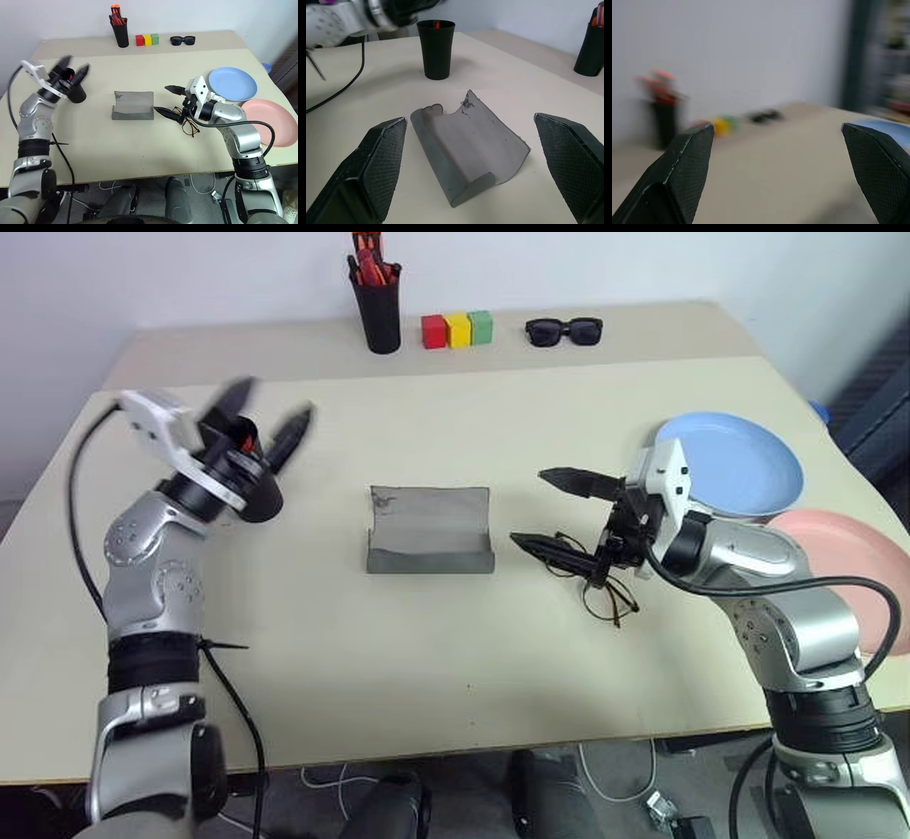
* **the point at (326, 103) z distance from camera:** 33 centimeters
* **the point at (441, 155) distance from lens:** 21 centimeters
* **viewer distance to the black cup at (437, 51):** 38 centimeters
* **nearest to cam (the point at (515, 201)|the point at (472, 123)):** the point at (515, 201)
* **the point at (581, 196) distance from viewpoint:** 6 centimeters
* **which nearer the point at (450, 84) or the point at (588, 211):** the point at (588, 211)
* **measured distance the point at (472, 123) to the black cup at (437, 51):** 18 centimeters
